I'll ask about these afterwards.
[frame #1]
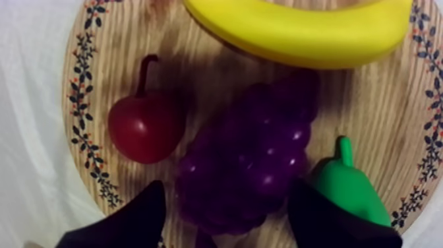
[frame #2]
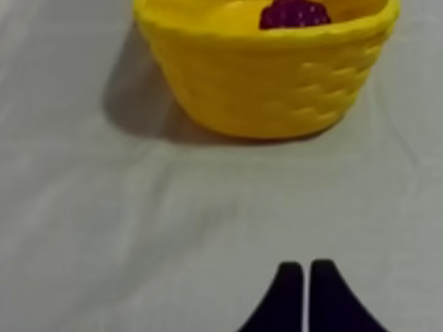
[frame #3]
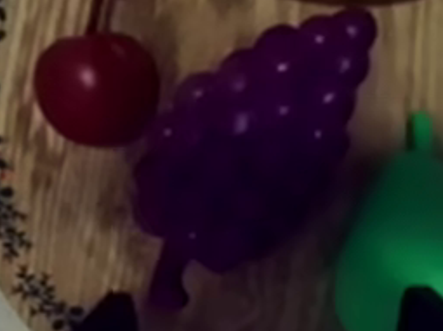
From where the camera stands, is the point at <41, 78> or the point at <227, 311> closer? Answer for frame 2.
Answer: The point at <227, 311>
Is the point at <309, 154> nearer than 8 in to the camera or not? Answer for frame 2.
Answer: No
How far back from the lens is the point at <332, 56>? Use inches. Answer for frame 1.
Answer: 5.3 in
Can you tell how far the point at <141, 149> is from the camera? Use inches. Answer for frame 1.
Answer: 6.0 in
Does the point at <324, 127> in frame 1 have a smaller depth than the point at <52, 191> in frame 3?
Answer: Yes
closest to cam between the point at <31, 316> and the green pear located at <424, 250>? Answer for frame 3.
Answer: The green pear located at <424, 250>
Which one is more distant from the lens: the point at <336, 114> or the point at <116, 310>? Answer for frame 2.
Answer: The point at <336, 114>
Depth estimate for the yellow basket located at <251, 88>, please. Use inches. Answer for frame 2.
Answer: 12.7 in
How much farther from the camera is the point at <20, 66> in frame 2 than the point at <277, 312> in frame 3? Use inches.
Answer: 7.6 in
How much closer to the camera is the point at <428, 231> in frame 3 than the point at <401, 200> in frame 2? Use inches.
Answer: 4.0 in
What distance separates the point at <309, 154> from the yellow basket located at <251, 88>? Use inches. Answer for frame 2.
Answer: 3.2 in
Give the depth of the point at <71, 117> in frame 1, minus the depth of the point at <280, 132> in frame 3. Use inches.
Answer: -2.0 in
